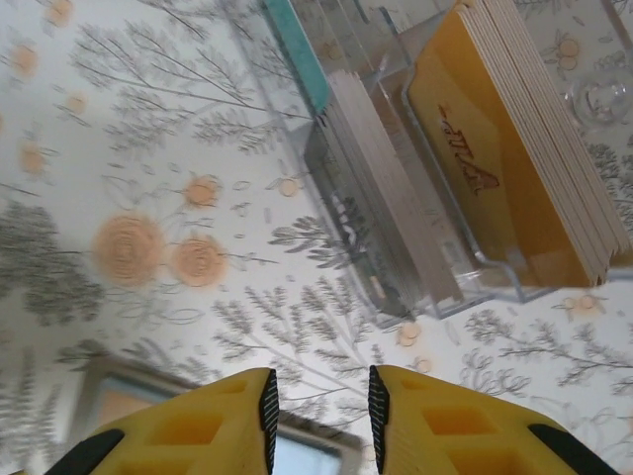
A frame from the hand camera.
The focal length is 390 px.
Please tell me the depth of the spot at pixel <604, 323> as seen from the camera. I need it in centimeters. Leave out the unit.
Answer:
19.5
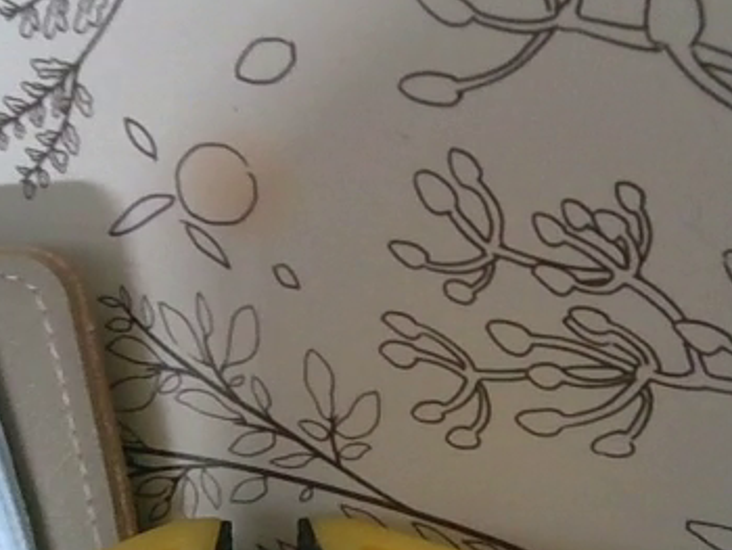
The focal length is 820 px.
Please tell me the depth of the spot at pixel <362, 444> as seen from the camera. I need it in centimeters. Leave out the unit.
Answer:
8.8
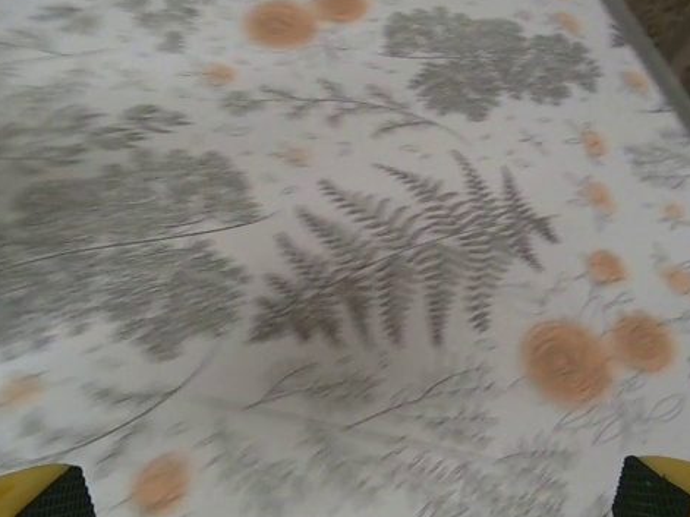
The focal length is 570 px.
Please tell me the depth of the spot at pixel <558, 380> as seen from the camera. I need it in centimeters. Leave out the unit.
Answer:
24.7
